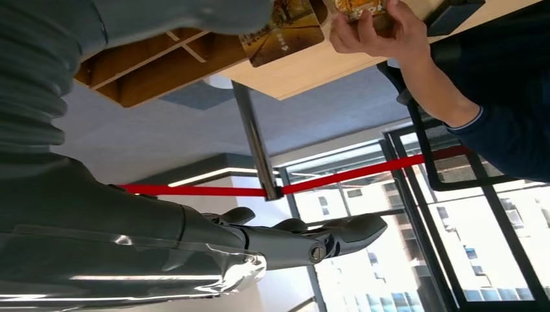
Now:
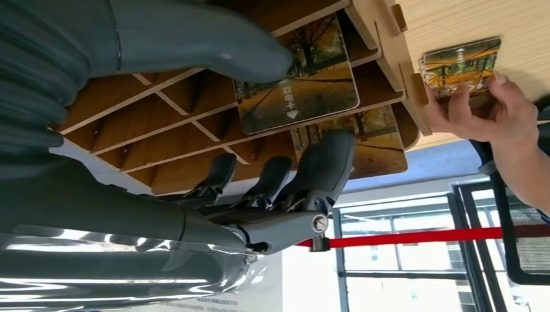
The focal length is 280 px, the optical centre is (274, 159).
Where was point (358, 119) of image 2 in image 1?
[284, 8]
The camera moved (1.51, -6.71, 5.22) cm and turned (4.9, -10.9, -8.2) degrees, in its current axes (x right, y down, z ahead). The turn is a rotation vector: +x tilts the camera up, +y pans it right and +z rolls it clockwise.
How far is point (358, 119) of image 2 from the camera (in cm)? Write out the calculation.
In image 1: (284, 8)
Lens distortion: small
Corrected for the turn = (284, 8) rotated by (-4.9, 10.9, 8.2) degrees = (357, 40)
Disparity in y = 40 − 119 = -79 px
Pixels from centre = 40 − 159 = -119 px
Depth = (focal length × move down − pixels from centre × move ahead) ÷ disparity = (280 × (-6.71) − (-119) × 5.22) ÷ (-79) = (-1878.8 − (-621.18)) ÷ (-79) = -1257.62 ÷ (-79) = 15.9 cm
